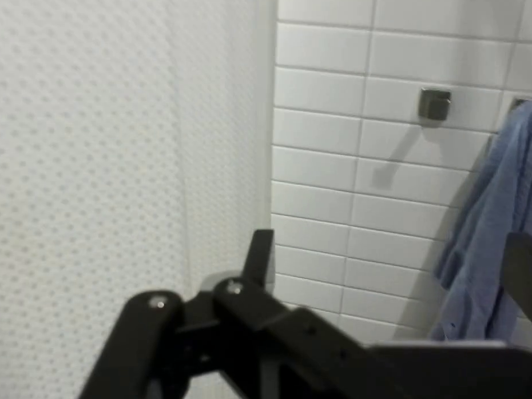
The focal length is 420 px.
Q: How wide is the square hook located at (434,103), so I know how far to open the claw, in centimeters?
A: 6.1
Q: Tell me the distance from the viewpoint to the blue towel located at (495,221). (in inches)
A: 31.0
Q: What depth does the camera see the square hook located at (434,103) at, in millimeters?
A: 832
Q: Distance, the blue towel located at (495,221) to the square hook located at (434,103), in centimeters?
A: 25.7
